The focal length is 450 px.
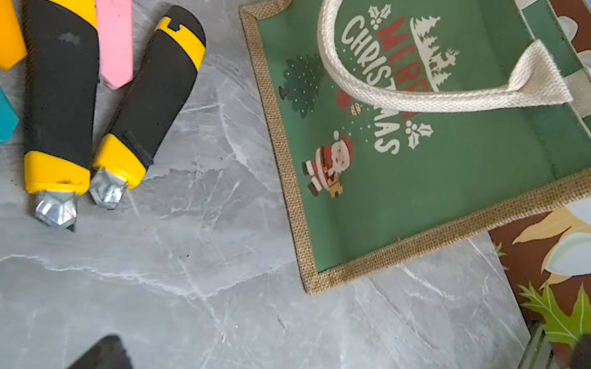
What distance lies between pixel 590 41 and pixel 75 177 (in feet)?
2.245

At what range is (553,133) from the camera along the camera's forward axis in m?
0.248

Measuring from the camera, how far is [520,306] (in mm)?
747

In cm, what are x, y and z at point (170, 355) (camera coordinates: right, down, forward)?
(-6.8, 8.8, 28.2)

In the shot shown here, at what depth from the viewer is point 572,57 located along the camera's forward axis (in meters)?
0.375

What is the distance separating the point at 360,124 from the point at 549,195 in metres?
0.146

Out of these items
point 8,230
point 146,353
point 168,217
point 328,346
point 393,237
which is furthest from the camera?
point 328,346

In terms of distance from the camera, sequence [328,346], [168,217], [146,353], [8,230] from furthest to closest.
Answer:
1. [328,346]
2. [168,217]
3. [146,353]
4. [8,230]

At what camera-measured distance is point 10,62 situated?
25.8 centimetres

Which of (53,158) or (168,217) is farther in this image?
(168,217)

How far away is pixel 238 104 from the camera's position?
1.250ft

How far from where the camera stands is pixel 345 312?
0.399m

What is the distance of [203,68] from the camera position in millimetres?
365

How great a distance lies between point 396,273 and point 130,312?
0.932 feet

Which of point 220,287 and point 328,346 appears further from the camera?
point 328,346

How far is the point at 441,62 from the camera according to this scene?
1.002ft

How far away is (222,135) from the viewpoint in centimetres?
35.9

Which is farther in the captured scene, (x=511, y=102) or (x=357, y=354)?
(x=357, y=354)

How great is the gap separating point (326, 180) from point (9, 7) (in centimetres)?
23.8

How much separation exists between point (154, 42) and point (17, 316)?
0.576 feet

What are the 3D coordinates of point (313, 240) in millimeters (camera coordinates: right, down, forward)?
(17, 41, 381)

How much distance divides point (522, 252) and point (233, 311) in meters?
0.583

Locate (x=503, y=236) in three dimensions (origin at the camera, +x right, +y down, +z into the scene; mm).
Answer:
(356, 80, 743)
